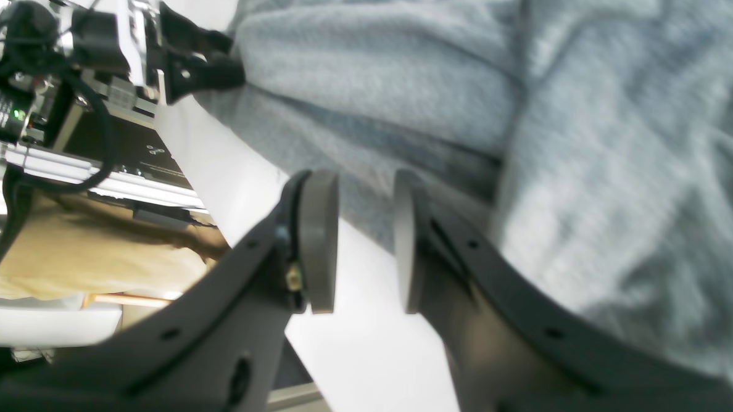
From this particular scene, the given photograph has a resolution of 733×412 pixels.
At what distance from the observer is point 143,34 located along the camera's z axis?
0.942 ft

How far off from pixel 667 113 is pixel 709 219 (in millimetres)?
43

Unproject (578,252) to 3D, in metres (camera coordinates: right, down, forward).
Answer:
(0.088, 0.019, 0.141)

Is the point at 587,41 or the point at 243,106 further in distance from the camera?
the point at 243,106

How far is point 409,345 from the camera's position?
0.202 metres

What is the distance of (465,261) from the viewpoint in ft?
0.244

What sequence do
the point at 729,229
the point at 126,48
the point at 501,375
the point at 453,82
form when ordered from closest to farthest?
the point at 501,375 < the point at 729,229 < the point at 453,82 < the point at 126,48

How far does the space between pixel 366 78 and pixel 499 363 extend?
0.193m

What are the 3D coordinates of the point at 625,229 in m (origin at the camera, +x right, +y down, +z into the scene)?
(0.102, 0.009, 0.133)

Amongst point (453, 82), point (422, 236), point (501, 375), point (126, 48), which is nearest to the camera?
point (501, 375)

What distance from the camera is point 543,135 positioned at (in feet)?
0.493

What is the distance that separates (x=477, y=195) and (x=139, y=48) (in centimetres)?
30.4

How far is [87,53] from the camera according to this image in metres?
0.296

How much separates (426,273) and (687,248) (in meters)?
0.107

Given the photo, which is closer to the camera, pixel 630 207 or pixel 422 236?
pixel 422 236

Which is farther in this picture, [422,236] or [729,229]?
[729,229]

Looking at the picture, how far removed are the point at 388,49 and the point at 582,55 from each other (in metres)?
0.110

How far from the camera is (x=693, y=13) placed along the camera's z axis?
133 mm

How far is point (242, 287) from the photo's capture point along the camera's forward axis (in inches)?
2.71

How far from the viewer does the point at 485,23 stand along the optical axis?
0.589ft

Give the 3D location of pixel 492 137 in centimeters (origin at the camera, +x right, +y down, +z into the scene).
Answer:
(6.4, -3.5, 17.3)

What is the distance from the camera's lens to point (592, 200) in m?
0.140

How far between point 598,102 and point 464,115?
5.9cm
